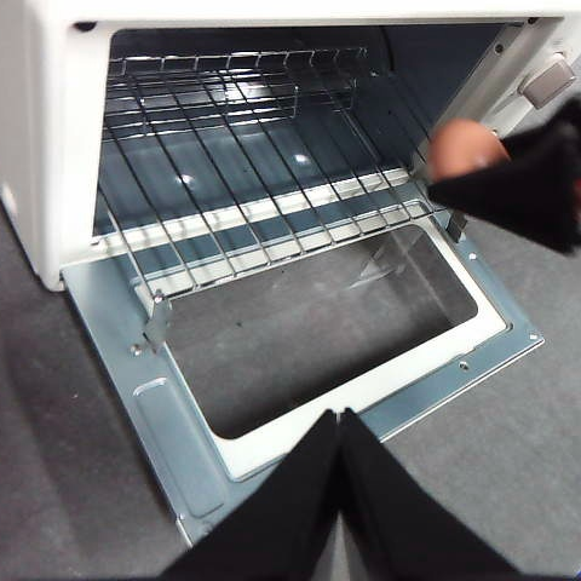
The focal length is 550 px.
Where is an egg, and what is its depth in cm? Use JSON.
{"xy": [464, 148], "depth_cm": 32.6}
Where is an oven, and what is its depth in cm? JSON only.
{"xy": [207, 172], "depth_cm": 41.3}
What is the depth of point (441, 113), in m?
0.423
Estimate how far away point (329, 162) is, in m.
0.470
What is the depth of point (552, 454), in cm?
42.4
